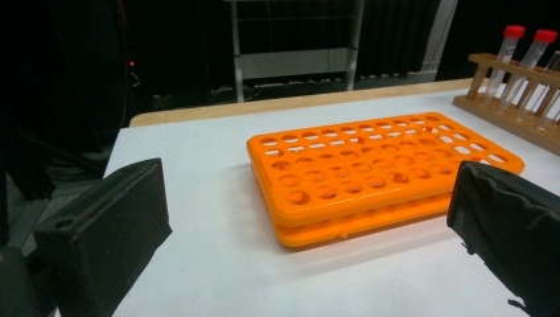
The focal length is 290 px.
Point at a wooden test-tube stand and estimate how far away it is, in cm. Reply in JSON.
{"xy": [544, 138], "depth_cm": 37.7}
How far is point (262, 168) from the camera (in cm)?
25.7
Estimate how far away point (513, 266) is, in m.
0.069
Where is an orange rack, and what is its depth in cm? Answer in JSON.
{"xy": [354, 177], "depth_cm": 24.4}
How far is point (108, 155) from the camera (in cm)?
136.7
